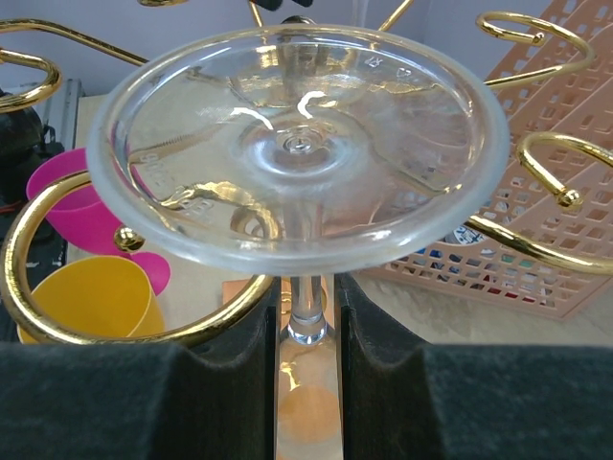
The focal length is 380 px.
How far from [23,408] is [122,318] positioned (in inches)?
12.68

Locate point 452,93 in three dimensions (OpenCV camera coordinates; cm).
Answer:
(3.2, -3.2, 8.5)

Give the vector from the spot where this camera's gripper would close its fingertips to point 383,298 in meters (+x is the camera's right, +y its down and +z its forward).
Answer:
(0.087, 0.061, 0.309)

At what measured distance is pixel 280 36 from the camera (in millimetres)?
101

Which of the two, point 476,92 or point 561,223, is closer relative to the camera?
point 476,92

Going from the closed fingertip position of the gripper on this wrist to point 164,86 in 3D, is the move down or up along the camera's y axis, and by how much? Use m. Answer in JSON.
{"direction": "up", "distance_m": 0.053}

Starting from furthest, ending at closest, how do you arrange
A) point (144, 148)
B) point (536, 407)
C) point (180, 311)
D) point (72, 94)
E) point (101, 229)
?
point (72, 94)
point (180, 311)
point (101, 229)
point (144, 148)
point (536, 407)

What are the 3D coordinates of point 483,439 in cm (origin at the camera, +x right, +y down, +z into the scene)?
(1.4, 1.6, 3.0)

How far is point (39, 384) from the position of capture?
0.033 meters

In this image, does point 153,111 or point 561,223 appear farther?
point 561,223

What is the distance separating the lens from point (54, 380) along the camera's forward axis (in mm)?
33

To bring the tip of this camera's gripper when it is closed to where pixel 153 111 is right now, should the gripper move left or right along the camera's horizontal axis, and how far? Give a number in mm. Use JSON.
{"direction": "left", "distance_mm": 36}

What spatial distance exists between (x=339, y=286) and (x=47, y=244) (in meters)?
0.493

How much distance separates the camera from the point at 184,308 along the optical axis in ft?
1.425

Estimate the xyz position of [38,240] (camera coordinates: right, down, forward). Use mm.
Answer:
(-347, 6, 470)

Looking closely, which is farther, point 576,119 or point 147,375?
point 576,119

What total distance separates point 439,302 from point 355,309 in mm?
392

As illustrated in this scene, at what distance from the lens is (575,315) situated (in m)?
0.458

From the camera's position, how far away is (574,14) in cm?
42.0

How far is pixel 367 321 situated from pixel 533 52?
23.20 inches

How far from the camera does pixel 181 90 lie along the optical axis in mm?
93

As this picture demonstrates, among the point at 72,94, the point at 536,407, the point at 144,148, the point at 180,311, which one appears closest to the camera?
the point at 536,407

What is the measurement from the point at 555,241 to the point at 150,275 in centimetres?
44.6

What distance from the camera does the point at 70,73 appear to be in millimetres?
695

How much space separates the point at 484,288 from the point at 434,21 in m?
0.661

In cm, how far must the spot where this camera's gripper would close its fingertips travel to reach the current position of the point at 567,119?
33.7

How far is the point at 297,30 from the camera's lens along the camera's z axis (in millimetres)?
101
